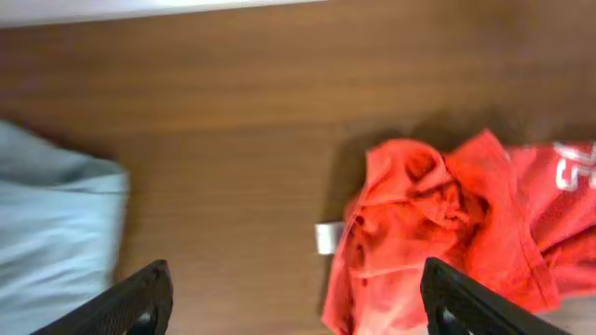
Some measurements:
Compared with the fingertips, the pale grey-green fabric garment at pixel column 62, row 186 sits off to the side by 9 inches to the left.
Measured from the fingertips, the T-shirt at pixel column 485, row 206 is 12 inches away.
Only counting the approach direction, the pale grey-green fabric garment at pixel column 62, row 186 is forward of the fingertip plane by 7 inches.
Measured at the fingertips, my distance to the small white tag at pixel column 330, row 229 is 10 inches.
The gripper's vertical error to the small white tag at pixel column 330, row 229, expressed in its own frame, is 6 inches down.
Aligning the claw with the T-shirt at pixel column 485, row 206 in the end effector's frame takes 8 inches to the right and 4 inches down.
